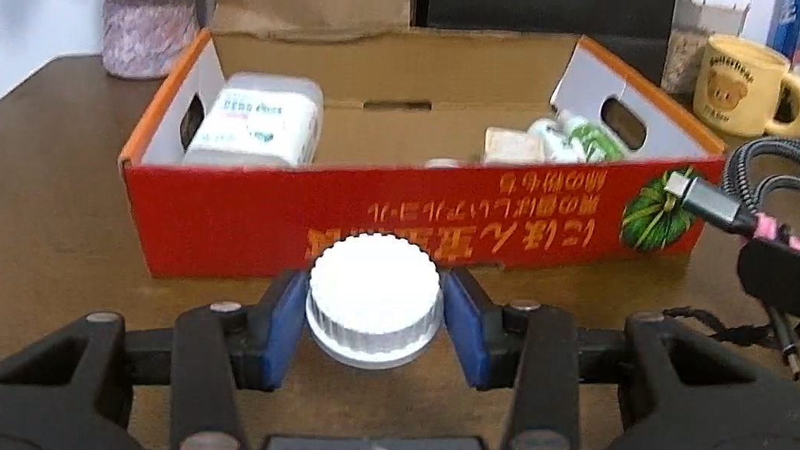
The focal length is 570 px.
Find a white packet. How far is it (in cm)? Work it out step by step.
Position in the image: (260, 123)
Edges: (205, 119), (321, 122)
Size in pixels = √((321 - 205)² + (122 - 119)²) = 116 px
True size ≈ 6.9 cm
Distance = focal length × true size / size in pixels = 570 × 6.9 / 116 = 33.9 cm
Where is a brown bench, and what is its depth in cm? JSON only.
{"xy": [2, 214], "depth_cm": 32.8}
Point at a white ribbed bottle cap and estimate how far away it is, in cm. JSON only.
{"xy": [375, 304], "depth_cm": 14.6}
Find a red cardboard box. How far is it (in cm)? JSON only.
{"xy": [419, 221], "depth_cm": 28.3}
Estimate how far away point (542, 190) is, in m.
0.28
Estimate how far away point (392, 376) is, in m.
0.24
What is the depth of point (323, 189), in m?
0.27
